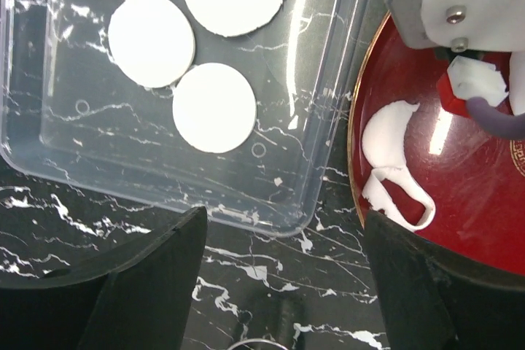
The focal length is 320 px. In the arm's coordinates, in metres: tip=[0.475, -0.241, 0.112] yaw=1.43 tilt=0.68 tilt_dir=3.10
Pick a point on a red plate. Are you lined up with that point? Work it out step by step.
Red plate: pixel (516, 192)
Where the gripper would land if lowered vertically: (294, 176)
Error right in the picture: about 0.162 m
Error up in the picture: about -0.007 m
Picture right, in the arm's axes = (cos(yaw), sin(yaw)) = (cos(1.43), sin(1.43)) = (0.140, 0.990)
Picture up, in the arm's axes = (-sin(yaw), cos(yaw)) = (-0.990, 0.140)
Move = error right * picture right + error up * picture up = 0.162 * (0.140, 0.990) + (-0.007) * (-0.990, 0.140) = (0.030, 0.159) m
Target = tip + move = (0.475, -0.241) + (0.030, 0.159) = (0.505, -0.082) m
Length of the move = sqrt(0.030^2 + 0.159^2) = 0.162 m
Lined up (within 0.02 m)? 0.162 >= 0.02, so no
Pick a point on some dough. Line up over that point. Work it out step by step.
Dough: pixel (152, 40)
Where the gripper would land if lowered vertically: (294, 176)
Error right in the picture: about -0.104 m
Error up in the picture: about 0.099 m
Picture right, in the arm's axes = (cos(yaw), sin(yaw)) = (cos(1.43), sin(1.43)) = (0.140, 0.990)
Picture up, in the arm's axes = (-sin(yaw), cos(yaw)) = (-0.990, 0.140)
Move = error right * picture right + error up * picture up = -0.104 * (0.140, 0.990) + 0.099 * (-0.990, 0.140) = (-0.113, -0.089) m
Target = tip + move = (0.475, -0.241) + (-0.113, -0.089) = (0.362, -0.330) m
Length of the move = sqrt((-0.113)^2 + (-0.089)^2) = 0.144 m
Already lined up (within 0.02 m)? 0.144 >= 0.02, so no
